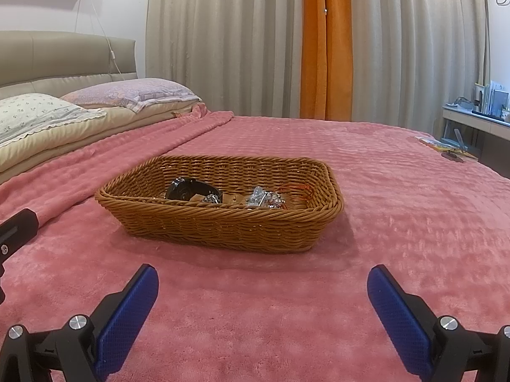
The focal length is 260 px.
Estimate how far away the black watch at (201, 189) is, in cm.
32.4
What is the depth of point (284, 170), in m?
0.396
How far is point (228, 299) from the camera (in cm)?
20.7
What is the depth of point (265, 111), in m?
2.018
